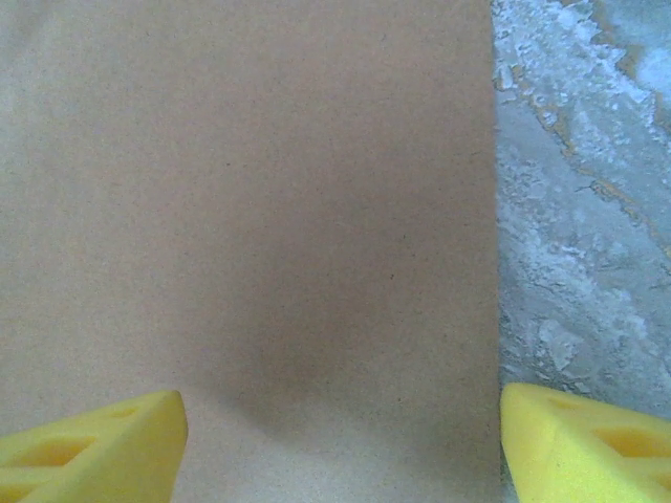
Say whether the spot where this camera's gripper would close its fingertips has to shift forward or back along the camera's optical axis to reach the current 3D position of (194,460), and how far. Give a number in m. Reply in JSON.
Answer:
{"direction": "forward", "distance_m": 0.023}

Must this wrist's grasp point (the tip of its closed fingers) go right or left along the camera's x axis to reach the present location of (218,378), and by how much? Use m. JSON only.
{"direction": "left", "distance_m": 0.034}

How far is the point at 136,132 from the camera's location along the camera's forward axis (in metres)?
0.123

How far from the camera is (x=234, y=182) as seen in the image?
0.114 metres

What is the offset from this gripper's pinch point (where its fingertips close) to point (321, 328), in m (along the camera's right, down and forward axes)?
(-0.005, -0.016, 0.013)

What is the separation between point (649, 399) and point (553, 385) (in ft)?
0.062

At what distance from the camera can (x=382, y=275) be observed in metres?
0.102

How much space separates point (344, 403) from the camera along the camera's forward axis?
105mm

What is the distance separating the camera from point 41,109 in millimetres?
133

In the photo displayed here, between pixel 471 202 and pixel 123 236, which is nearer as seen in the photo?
pixel 471 202

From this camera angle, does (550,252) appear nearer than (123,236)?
Yes

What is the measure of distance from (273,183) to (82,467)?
0.074 m

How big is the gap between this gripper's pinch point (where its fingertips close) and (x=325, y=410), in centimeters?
1.4

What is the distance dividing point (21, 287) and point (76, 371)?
3.5 centimetres

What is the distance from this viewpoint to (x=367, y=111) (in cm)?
10.4

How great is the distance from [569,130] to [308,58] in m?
0.067

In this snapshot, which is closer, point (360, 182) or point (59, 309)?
point (360, 182)

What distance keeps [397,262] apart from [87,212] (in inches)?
3.86

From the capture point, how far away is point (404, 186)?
101 mm

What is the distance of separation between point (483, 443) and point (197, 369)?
7.8cm

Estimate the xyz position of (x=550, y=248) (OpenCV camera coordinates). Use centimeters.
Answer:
(4.9, -0.1, 9.2)

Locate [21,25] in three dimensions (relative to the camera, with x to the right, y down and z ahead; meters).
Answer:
(-0.105, -0.076, 0.136)

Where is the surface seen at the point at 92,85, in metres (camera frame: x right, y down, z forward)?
(-0.077, -0.053, 0.128)

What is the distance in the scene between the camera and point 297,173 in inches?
4.29

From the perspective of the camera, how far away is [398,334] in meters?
0.101
